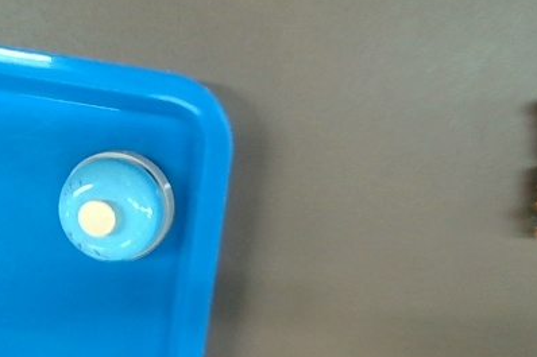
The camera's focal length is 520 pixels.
The pale blue dome bell appears at a camera distance of 28 cm.
The pale blue dome bell has a width of 6 cm.
